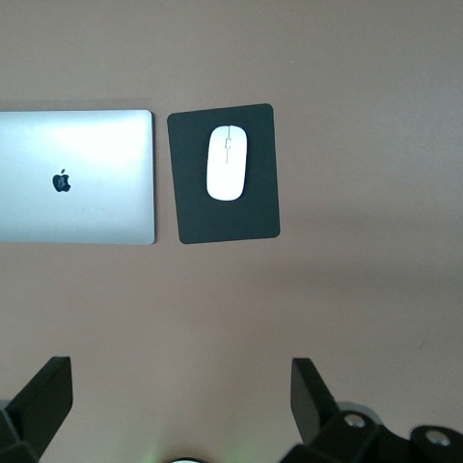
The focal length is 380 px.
Question: If the silver laptop and the mouse were moved into a crowded drawer, which would need the smaller clear patch, the mouse or the silver laptop? Answer in JSON.
Answer: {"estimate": "the mouse"}

Question: For a close-range photo scan at the same distance, which of the silver laptop or the mouse would take more shots to cover completely? Answer in JSON.
Answer: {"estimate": "the silver laptop"}

Question: Shifting the silver laptop which way, right or left in the camera view, would widen the horizontal gap between it and the mouse? Answer in JSON.
Answer: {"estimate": "left"}

Question: Starting from the centre of the picture, which direction leads toward the silver laptop, right or left? Answer in JSON.
Answer: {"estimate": "left"}

